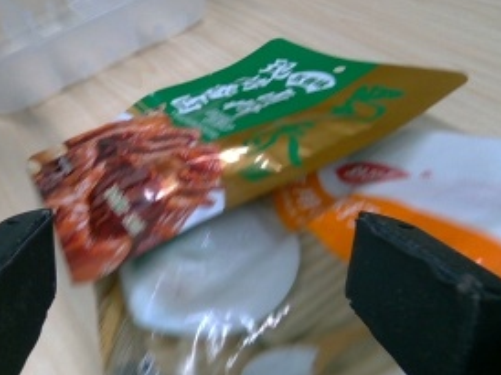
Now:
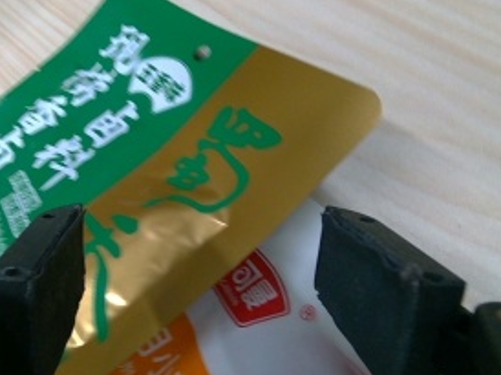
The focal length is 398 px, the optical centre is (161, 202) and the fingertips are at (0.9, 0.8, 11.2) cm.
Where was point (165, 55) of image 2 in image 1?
[311, 71]
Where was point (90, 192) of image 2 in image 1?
[270, 118]
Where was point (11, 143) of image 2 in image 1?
[200, 100]
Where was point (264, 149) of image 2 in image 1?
[393, 98]
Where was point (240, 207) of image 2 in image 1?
[380, 120]
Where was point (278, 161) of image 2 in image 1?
[404, 101]
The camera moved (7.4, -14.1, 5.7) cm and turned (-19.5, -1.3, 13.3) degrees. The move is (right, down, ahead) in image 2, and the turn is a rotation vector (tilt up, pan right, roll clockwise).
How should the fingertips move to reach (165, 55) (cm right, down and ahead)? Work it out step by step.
Match in image 1: (311, 71)
Lens distortion: small
Without the rotation = (311, 71) rotated by (19.5, 1.3, -13.3) degrees = (296, -150)
Parallax in y = -150 − 55 = -205 px
Pixels from centre = -150 − 202 = -352 px
Depth = (focal length × move down − pixels from centre × move ahead) / parallax = (398 × (-14.1) − (-352) × 5.7) / (-205) = (-5611.8 − (-2006.4)) / (-205) = -3605.4 / (-205) = 17.6 cm
Right of the camera = (x − centre x) × depth / focal length = (165 − 161) × 17.6 / 398 = 0.2 cm
Down from the camera = (y − centre y) × depth / focal length = (55 − 202) × 17.6 / 398 = -6.5 cm
From the fingertips = (right, down, depth) − fingertips = (0.2, -6.5, 17.6) − (0.9, 0.8, 11.2) = (-0.7, -7.3, 6.4) cm
Between the fingers? no
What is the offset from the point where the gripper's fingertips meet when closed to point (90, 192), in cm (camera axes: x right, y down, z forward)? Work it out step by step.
Match in image 1: (270, 118)
Lens distortion: small
Without the rotation = (270, 118) rotated by (19.5, 1.3, -13.3) degrees = (254, -71)
Parallax in y = -71 − 192 = -263 px
Pixels from centre = -71 − 202 = -273 px
Depth = (focal length × move down − pixels from centre × move ahead) / parallax = (398 × (-14.1) − (-273) × 5.7) / (-263) = (-5611.8 − (-1556.1)) / (-263) = -4055.7 / (-263) = 15.4 cm
Right of the camera = (x − centre x) × depth / focal length = (90 − 161) × 15.4 / 398 = -2.7 cm
Down from the camera = (y − centre y) × depth / focal length = (192 − 202) × 15.4 / 398 = -0.4 cm
From the fingertips = (right, down, depth) − fingertips = (-2.7, -0.4, 15.4) − (0.9, 0.8, 11.2) = (-3.6, -1.2, 4.2) cm
Between the fingers? no
